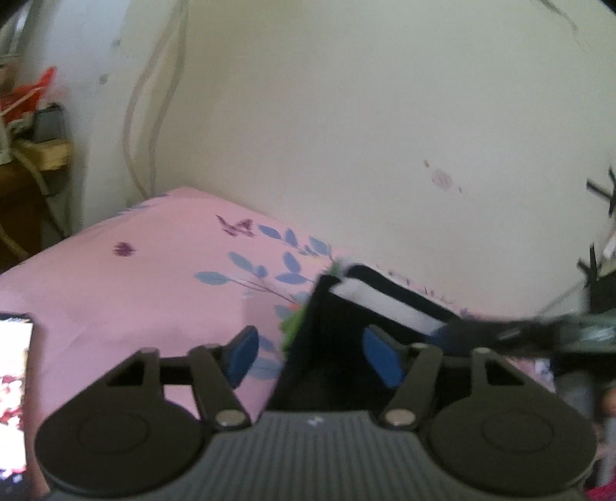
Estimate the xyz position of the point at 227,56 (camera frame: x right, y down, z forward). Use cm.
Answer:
(-15.3, -37.4, 39.6)

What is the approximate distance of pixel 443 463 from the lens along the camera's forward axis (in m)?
0.041

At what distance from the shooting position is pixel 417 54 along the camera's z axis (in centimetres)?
36.5

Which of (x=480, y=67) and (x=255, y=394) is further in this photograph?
(x=480, y=67)

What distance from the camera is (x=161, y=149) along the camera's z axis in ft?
1.553

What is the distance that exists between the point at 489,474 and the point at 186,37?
0.646 m

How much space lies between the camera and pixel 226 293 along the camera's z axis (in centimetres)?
28.0

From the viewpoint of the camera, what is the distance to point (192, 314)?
0.235m

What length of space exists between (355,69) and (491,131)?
0.266 meters

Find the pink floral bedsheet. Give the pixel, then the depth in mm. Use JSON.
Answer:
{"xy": [134, 293], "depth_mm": 221}

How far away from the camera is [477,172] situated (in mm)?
435

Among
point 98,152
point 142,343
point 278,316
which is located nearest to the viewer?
point 142,343

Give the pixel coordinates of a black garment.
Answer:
(331, 339)

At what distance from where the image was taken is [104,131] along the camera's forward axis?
1.201ft

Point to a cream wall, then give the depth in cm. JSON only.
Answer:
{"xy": [346, 116], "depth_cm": 42.9}

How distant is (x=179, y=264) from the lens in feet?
0.933

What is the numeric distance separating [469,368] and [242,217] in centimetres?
41.6

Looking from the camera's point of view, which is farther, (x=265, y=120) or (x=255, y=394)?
(x=265, y=120)

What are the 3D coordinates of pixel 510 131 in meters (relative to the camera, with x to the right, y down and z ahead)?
(0.366, -0.246, 0.395)

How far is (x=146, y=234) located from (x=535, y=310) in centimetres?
79.4
